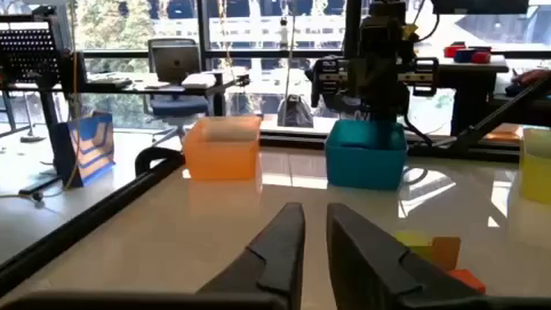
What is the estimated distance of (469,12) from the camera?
3.449ft

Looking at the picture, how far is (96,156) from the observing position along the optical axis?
2.909 metres

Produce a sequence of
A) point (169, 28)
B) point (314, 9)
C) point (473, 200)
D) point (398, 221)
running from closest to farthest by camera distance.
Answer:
1. point (398, 221)
2. point (473, 200)
3. point (314, 9)
4. point (169, 28)

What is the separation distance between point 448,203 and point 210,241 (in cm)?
33.6

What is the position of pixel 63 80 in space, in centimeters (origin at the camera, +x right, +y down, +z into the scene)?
(-125.5, -44.0, 216.6)

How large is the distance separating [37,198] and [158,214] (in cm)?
253.9

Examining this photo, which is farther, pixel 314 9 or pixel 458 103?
pixel 314 9

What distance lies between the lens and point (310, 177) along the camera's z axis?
2.046ft

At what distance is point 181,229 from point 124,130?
3.402 m

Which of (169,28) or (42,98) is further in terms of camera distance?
(169,28)

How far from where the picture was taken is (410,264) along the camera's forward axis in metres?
0.068

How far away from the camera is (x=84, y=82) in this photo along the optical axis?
2.164 m

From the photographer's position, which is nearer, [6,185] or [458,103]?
[458,103]

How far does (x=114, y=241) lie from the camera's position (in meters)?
0.447

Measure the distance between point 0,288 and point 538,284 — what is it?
1.736ft

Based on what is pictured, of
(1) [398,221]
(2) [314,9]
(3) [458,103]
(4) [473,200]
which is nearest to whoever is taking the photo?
(1) [398,221]

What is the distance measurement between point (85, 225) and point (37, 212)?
2313 mm

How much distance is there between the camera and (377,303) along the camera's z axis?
63 millimetres

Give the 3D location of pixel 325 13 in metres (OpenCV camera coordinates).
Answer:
(0.409, -1.168, 3.064)

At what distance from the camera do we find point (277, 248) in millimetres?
75

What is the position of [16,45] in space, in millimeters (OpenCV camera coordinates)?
(-1527, -647, 2149)

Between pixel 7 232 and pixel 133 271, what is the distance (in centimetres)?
225.7

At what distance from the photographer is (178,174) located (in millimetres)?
652
